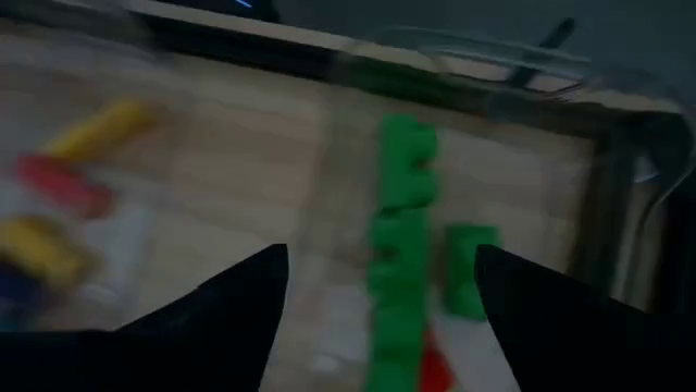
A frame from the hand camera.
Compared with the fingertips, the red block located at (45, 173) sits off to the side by 26 centimeters to the left.
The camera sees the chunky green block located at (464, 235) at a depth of 23 centimeters.
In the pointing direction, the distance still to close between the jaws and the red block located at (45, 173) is 17 centimeters.
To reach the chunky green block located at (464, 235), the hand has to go right.
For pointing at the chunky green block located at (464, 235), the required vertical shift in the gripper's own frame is down.
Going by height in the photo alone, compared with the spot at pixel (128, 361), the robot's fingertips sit higher.
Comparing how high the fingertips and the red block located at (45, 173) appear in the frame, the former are lower.
